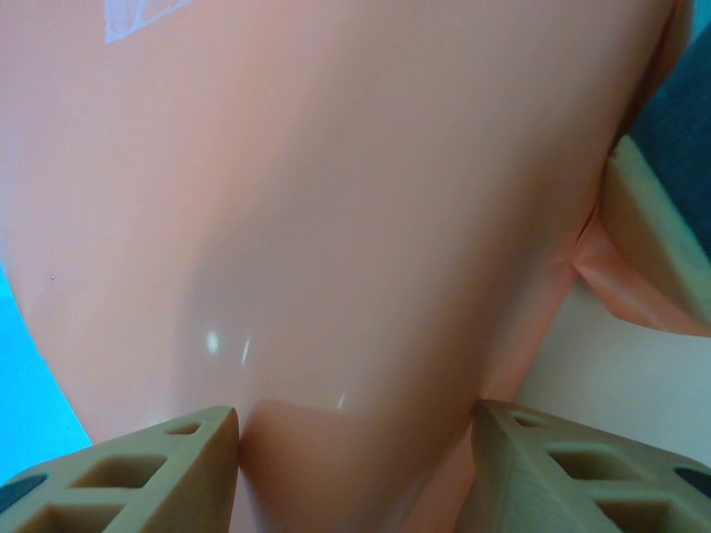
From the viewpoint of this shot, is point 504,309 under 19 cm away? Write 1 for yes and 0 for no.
1
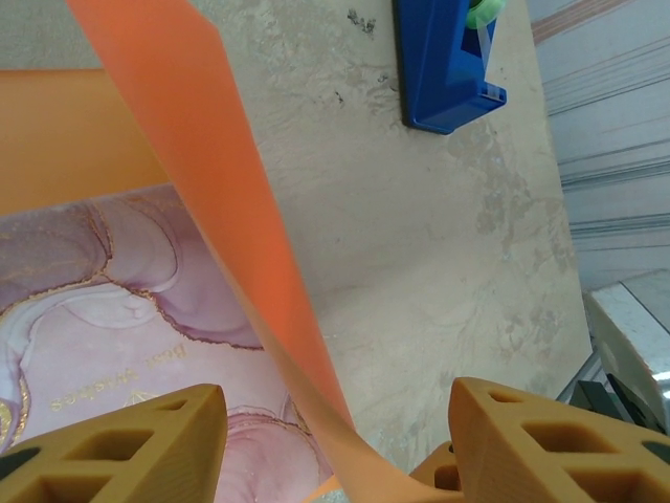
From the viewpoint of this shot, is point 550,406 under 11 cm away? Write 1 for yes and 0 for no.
1
